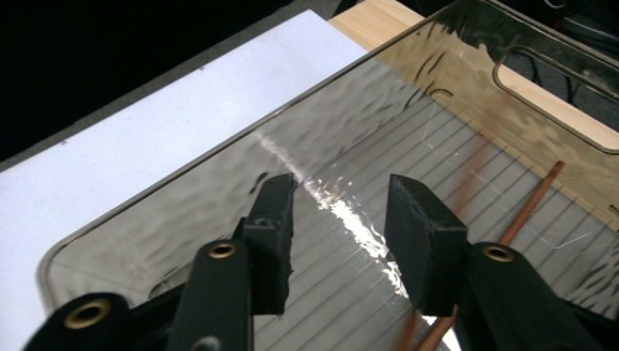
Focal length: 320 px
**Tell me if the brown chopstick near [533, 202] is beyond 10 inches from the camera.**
No

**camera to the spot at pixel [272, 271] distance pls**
Approximately 3.0 inches

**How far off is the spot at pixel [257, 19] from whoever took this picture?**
Approximately 47.8 inches

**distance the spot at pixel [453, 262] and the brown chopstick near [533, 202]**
Approximately 6.3 inches

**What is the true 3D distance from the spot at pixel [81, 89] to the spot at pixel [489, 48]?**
Approximately 47.2 inches

